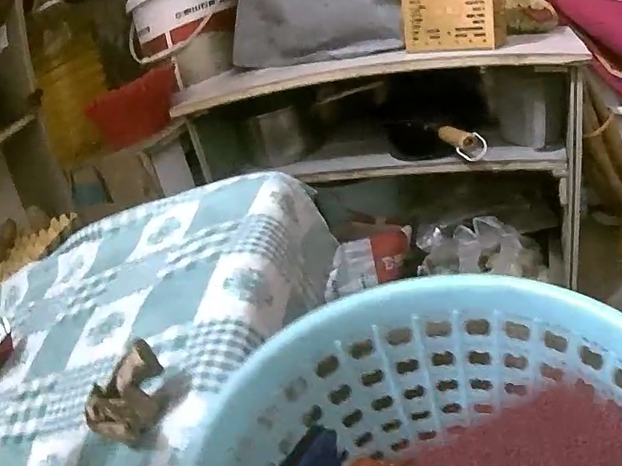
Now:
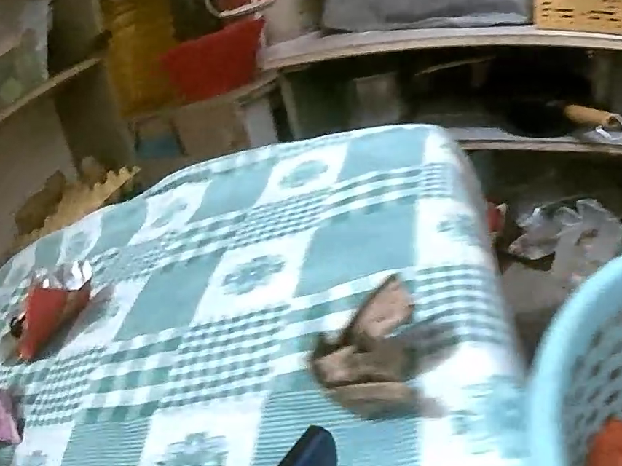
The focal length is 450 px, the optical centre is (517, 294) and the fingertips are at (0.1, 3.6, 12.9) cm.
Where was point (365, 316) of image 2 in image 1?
[118, 371]
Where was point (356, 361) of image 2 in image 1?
[103, 407]
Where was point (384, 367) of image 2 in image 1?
[119, 411]
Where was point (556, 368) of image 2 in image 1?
[214, 419]
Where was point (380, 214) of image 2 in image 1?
[194, 271]
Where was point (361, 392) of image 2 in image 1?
[105, 429]
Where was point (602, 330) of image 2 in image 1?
[303, 380]
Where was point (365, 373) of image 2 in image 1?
[105, 416]
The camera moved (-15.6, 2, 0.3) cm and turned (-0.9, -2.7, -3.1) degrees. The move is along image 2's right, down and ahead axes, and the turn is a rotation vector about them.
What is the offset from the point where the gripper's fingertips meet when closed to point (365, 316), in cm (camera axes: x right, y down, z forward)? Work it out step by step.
Match in image 1: (118, 371)
Lens distortion: too large to triangulate
Depth ≈ 18.3 cm
Right of the camera ≈ -6.4 cm
Down from the camera ≈ 0.9 cm
From the fingertips = (right, down, depth) − fingertips = (-6.4, 0.9, 18.3) − (0.1, 3.6, 12.9) = (-6.5, -2.7, 5.4) cm
Is that point where the fingertips would close? no
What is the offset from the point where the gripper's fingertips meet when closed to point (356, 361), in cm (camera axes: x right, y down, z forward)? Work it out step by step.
Match in image 1: (103, 407)
Lens distortion: too large to triangulate
Depth ≈ 16.4 cm
Right of the camera ≈ -6.2 cm
Down from the camera ≈ 2.6 cm
From the fingertips = (right, down, depth) − fingertips = (-6.2, 2.6, 16.4) − (0.1, 3.6, 12.9) = (-6.3, -1.0, 3.5) cm
Is that point where the fingertips would close? no
